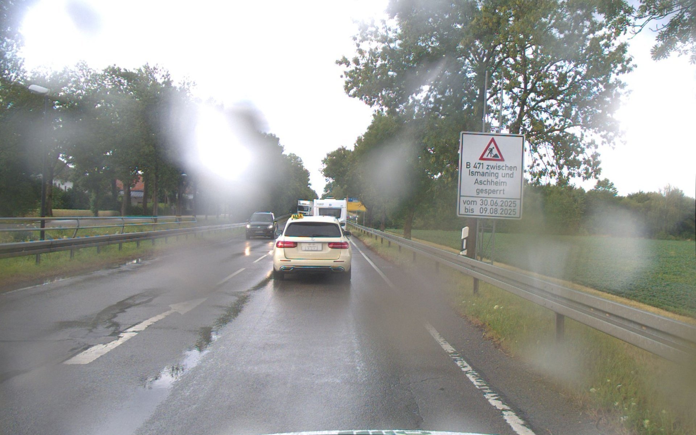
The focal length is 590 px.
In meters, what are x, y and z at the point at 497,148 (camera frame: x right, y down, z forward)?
(4.40, -1.92, 17.98)

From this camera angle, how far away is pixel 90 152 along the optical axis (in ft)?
172

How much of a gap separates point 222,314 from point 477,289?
15.6ft

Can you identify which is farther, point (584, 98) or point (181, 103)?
point (181, 103)

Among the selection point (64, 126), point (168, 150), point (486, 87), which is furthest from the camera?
point (64, 126)

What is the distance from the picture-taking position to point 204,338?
7.21m

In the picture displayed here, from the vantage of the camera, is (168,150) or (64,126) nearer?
(168,150)

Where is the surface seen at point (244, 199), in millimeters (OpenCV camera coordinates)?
(-13427, -1735, 72054)

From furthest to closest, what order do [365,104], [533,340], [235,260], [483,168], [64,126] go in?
[64,126] → [365,104] → [235,260] → [483,168] → [533,340]

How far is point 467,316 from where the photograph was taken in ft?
29.2

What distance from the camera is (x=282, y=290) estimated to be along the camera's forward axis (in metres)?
12.3

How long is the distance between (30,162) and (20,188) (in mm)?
2203

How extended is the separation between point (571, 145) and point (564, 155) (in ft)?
3.24

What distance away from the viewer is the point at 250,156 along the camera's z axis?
231 feet

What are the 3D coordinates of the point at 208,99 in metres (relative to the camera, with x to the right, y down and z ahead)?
(-15.64, -11.71, 63.11)

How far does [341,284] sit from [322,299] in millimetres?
2367

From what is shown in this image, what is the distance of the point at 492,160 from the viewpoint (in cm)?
1798

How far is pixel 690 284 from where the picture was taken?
92.8 feet

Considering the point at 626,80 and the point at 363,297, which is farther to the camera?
the point at 626,80

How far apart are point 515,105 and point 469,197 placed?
628 cm

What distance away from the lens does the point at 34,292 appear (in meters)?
11.2

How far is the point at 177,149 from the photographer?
48.7 m

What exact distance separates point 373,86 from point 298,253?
50.2 feet
